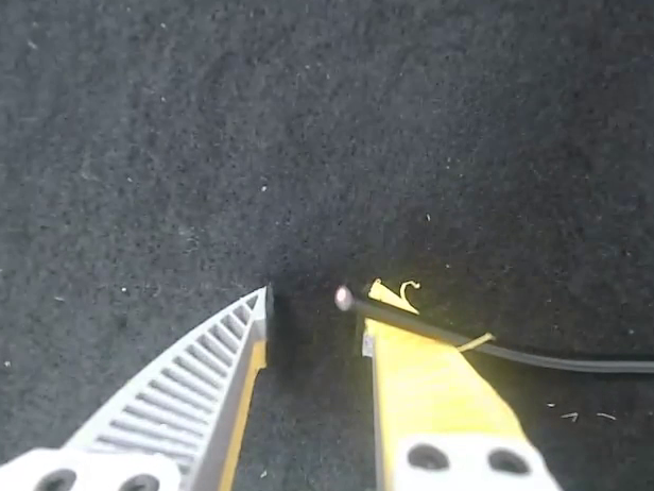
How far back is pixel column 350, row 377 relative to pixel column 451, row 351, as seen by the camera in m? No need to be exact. about 0.02 m
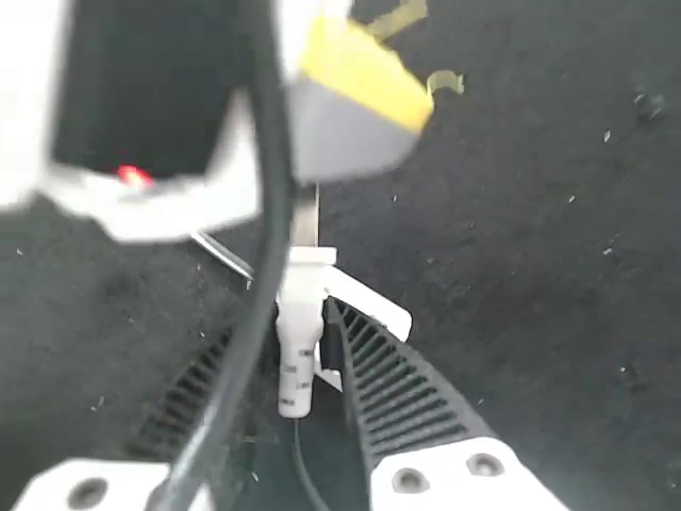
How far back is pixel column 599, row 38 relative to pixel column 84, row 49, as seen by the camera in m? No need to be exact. about 0.19 m
